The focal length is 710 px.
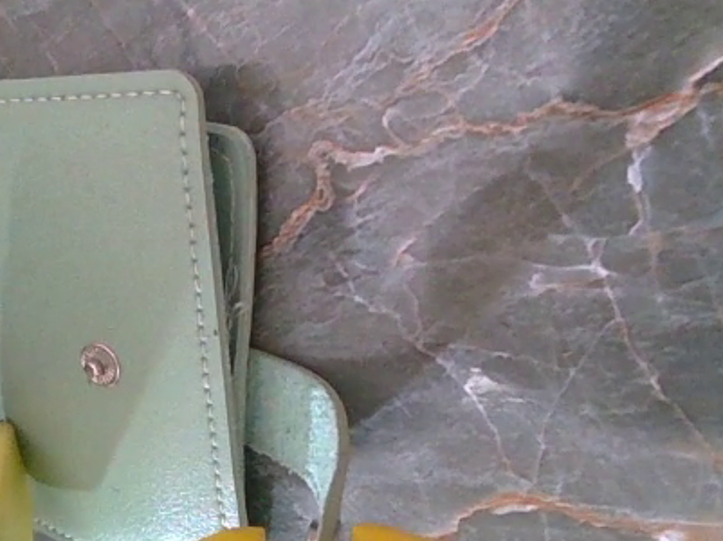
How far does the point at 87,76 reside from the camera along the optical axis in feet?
0.366

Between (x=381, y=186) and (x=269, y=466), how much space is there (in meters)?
0.063

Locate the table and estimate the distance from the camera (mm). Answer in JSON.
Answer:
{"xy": [586, 134], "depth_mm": 102}

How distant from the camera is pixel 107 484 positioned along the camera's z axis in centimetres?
14.5

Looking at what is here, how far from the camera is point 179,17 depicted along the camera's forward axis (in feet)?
0.392

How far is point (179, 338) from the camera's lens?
12.4cm

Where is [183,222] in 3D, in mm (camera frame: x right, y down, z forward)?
(-30, -8, 115)

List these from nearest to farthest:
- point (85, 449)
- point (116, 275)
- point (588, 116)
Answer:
1. point (588, 116)
2. point (116, 275)
3. point (85, 449)

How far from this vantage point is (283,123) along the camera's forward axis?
0.118 meters

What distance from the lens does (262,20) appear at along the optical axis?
11.4 cm

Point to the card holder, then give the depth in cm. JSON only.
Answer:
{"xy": [60, 296], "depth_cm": 13.0}

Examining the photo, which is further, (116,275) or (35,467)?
(35,467)

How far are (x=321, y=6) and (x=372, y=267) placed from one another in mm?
42

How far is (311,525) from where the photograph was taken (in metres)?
0.142

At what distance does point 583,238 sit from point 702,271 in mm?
16

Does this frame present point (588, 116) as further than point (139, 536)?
No

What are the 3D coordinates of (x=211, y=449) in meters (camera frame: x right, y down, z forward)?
(-0.028, 0.034, 0.130)

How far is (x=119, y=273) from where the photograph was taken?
4.84 inches

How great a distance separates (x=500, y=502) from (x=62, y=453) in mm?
92
